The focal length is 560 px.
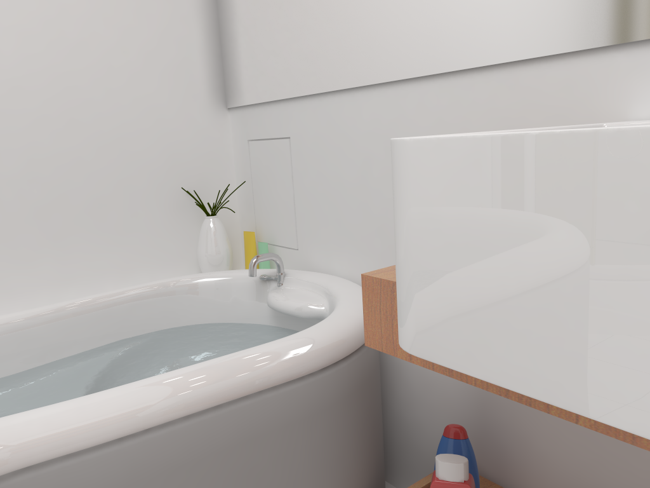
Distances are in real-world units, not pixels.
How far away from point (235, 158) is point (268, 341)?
28.6 inches

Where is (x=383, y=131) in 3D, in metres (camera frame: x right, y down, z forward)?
(0.14, -0.26, 1.32)

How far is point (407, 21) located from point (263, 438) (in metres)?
0.89

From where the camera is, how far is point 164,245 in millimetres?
1783

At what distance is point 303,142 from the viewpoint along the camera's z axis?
1575 millimetres

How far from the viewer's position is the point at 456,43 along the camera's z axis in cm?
111

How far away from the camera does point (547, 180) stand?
42 cm

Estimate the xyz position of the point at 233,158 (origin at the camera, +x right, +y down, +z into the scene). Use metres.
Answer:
(-0.31, -0.29, 1.90)

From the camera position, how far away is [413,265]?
1.81 feet

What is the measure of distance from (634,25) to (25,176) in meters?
1.45

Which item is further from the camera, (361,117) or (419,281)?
(361,117)

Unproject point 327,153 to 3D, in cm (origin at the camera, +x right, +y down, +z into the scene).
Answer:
(1, -24, 150)

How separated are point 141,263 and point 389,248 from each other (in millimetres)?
816

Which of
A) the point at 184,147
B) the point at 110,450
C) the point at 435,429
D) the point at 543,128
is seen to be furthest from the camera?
the point at 184,147

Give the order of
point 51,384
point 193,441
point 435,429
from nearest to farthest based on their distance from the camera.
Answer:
point 193,441 → point 51,384 → point 435,429

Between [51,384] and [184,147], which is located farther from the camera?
[184,147]

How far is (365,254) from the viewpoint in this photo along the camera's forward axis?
1444 mm

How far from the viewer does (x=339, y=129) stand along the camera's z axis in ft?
4.74

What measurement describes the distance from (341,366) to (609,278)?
732 mm

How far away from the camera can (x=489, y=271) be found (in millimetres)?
480

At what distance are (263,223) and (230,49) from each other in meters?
0.56

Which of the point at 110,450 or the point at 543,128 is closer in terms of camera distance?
the point at 543,128

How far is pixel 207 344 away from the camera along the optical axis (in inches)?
56.2
